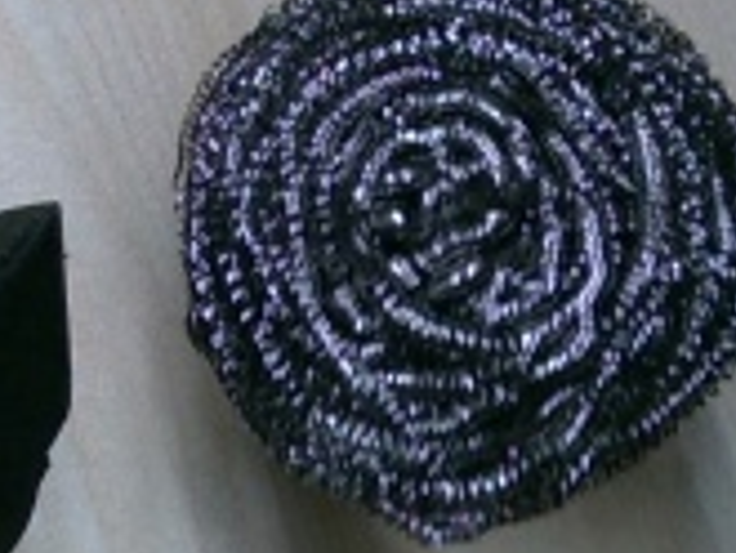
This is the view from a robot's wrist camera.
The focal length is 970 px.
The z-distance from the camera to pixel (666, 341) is 8.9 centimeters.
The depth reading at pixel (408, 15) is 9.2 centimeters.
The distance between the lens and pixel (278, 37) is 9.4 centimeters.
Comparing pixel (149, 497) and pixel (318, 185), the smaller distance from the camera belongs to pixel (318, 185).
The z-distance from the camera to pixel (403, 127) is 8.9 centimeters.
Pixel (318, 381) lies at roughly 8.9 centimeters from the camera.
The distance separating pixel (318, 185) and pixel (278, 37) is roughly 1.7 centimeters.
